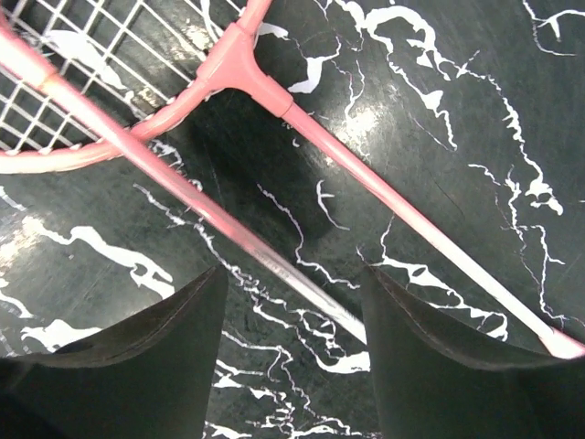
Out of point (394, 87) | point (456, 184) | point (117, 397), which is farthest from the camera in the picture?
point (456, 184)

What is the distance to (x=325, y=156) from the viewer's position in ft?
0.528

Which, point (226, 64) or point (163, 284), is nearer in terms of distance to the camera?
point (226, 64)

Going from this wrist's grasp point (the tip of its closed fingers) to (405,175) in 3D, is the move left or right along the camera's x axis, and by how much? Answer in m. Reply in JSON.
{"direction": "right", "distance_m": 0.048}

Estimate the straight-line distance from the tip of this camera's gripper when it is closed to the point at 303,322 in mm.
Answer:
58

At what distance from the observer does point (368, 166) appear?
0.541 ft

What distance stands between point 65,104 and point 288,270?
107 mm

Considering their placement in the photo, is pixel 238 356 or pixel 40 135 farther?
pixel 238 356

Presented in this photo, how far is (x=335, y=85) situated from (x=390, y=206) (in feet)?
0.175

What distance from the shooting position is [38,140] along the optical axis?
0.462 feet

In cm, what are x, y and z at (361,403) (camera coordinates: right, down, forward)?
(4.1, 10.9, 23.2)

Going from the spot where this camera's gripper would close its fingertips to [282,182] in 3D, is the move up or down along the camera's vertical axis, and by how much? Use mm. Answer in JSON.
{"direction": "up", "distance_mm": 37}

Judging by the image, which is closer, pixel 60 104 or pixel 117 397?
pixel 117 397

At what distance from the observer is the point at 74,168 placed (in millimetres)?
144

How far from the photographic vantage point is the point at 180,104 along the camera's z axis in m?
0.134

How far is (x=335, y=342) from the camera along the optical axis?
20.7cm

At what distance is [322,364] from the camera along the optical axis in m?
0.213

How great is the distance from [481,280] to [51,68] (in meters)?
0.192

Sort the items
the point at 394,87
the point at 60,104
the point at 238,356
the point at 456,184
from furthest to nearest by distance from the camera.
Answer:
the point at 238,356 > the point at 456,184 > the point at 394,87 > the point at 60,104

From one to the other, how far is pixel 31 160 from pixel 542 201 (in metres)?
0.215

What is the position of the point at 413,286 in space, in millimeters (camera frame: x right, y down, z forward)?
(61, 34, 197)

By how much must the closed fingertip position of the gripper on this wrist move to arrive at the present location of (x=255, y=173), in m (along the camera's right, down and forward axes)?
(-0.015, -0.040, 0.012)

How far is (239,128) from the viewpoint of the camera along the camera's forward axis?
0.152m

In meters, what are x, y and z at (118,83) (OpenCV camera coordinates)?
(-0.061, -0.047, 0.139)

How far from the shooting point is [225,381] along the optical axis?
0.210m

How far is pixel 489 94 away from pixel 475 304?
0.109 metres

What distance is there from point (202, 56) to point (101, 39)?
0.108 ft
